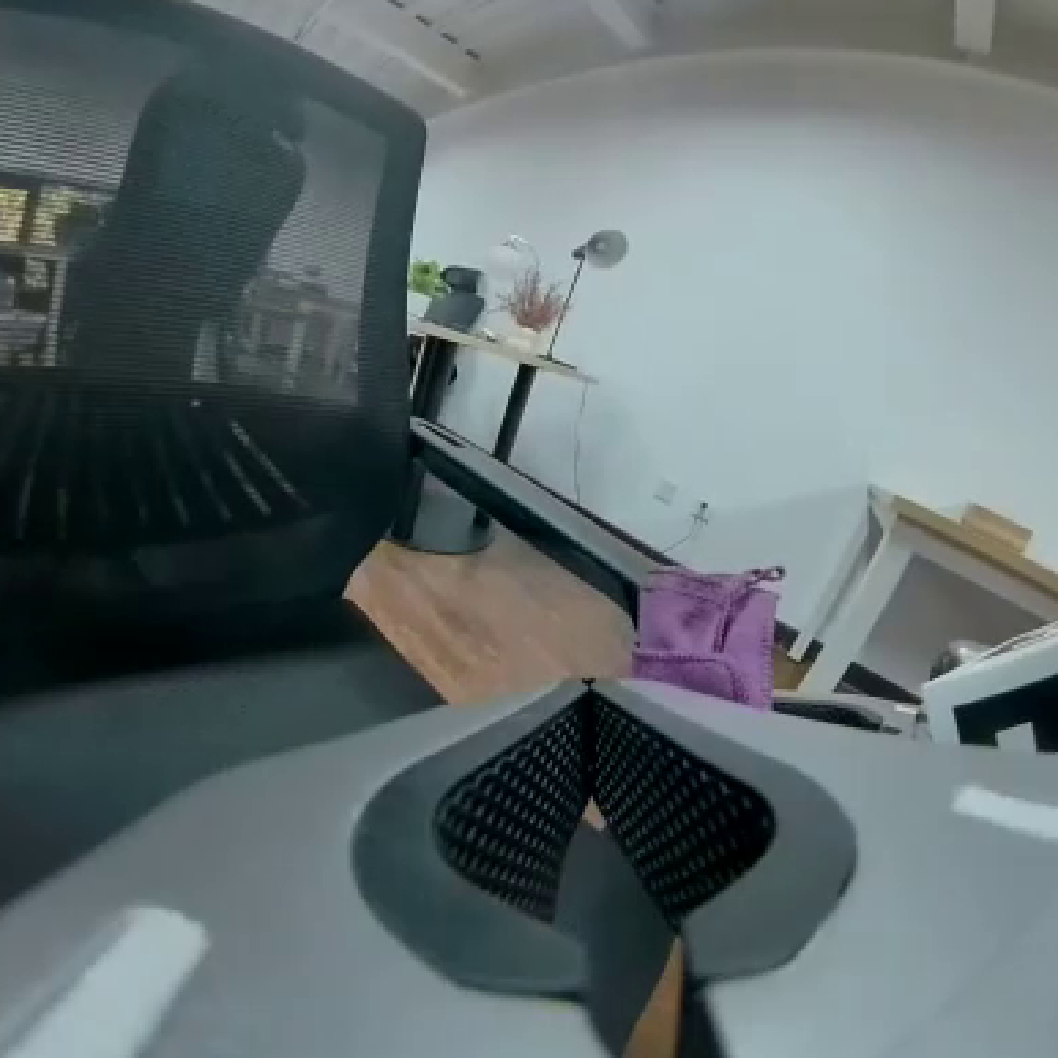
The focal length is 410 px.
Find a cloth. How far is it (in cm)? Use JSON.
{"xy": [709, 630], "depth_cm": 18.1}
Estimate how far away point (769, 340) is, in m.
1.582
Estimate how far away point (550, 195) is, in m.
2.227
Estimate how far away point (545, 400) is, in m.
2.288
